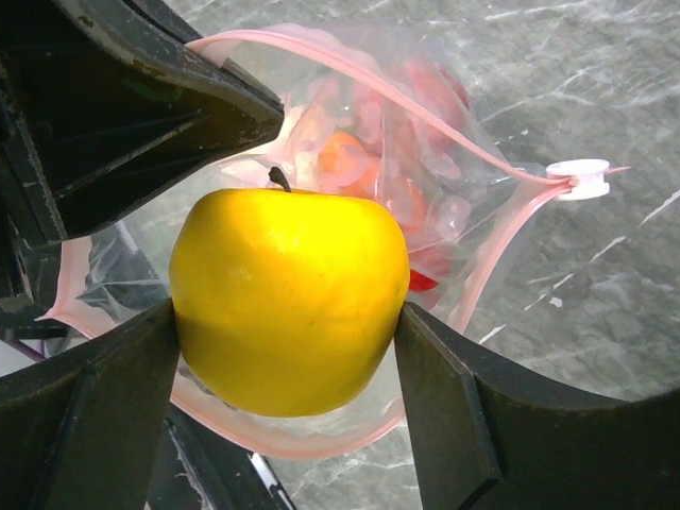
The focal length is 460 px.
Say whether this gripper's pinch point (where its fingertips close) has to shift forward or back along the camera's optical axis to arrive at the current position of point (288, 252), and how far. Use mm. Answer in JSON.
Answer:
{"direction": "back", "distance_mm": 32}

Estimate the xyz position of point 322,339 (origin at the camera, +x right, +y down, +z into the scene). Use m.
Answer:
(-0.005, 0.022, 0.121)

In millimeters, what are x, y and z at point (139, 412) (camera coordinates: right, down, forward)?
(-48, 38, 107)

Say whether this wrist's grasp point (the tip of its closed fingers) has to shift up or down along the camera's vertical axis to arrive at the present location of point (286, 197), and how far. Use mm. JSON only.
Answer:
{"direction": "up", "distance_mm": 33}

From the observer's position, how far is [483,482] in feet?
0.255

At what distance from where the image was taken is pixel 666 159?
32.9 cm

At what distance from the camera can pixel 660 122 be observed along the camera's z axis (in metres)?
0.333

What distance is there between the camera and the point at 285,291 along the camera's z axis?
0.381 feet

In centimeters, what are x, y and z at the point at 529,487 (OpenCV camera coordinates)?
(2.6, 3.2, 6.5)

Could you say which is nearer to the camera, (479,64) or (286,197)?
(286,197)

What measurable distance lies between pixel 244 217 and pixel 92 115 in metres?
0.044

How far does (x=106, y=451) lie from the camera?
89mm

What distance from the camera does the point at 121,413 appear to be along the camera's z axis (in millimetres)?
96

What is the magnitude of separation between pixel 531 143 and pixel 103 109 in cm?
32.1

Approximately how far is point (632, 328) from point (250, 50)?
30.9 cm

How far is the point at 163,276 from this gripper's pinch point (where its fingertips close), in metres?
0.325

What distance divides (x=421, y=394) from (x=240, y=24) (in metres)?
0.436

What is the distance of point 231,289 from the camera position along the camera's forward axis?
11.7cm

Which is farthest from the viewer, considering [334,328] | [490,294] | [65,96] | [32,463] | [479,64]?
[479,64]

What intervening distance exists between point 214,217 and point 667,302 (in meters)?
0.320

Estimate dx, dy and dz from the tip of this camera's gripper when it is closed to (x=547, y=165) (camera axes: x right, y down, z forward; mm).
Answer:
(169, -84, 201)

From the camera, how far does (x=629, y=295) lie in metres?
0.323

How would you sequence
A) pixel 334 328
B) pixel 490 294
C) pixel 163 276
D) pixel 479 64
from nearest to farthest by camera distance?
pixel 334 328
pixel 490 294
pixel 479 64
pixel 163 276

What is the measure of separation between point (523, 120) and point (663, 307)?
0.528 feet

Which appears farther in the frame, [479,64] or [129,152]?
[479,64]

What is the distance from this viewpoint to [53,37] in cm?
8.1
